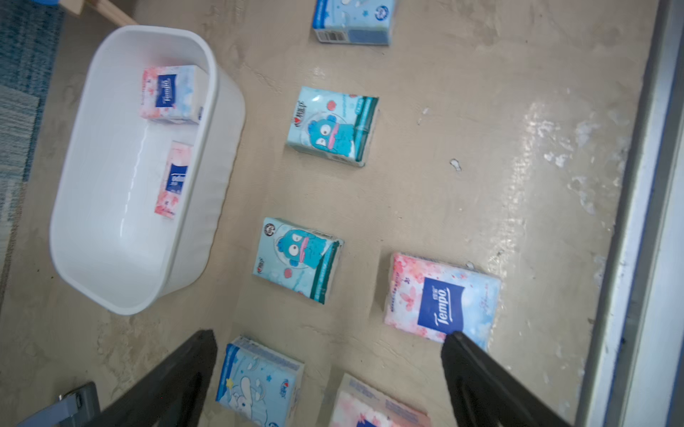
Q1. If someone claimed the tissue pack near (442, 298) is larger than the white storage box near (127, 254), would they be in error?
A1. Yes

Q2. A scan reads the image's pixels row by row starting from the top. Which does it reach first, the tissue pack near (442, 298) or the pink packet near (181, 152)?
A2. The pink packet

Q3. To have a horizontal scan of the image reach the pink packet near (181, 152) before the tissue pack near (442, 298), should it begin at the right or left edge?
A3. Left

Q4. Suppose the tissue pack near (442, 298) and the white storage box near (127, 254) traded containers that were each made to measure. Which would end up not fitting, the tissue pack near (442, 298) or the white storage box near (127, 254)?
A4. The white storage box

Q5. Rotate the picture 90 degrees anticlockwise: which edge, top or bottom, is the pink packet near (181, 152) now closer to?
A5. Bottom

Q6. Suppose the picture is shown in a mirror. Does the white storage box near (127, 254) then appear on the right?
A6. Yes

